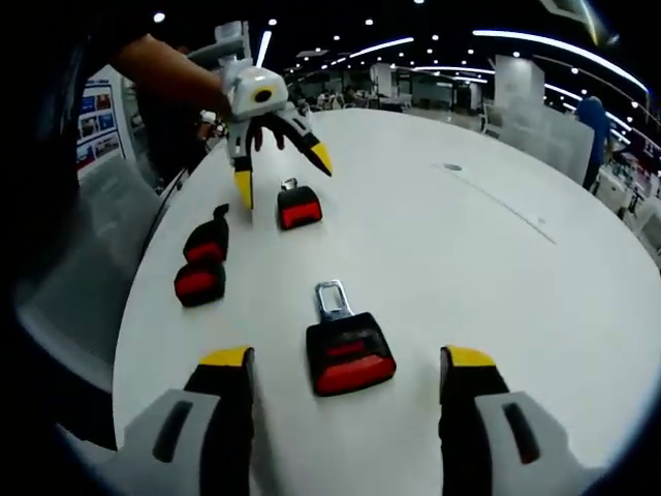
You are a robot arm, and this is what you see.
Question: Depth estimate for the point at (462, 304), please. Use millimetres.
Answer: 159 millimetres

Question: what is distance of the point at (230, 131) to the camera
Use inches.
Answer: 9.3 inches

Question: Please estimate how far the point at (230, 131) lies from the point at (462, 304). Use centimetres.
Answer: 33.5 centimetres

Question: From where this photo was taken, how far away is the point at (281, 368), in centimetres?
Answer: 13.5 centimetres

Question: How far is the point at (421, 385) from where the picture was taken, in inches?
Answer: 4.6 inches

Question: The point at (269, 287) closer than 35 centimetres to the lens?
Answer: Yes

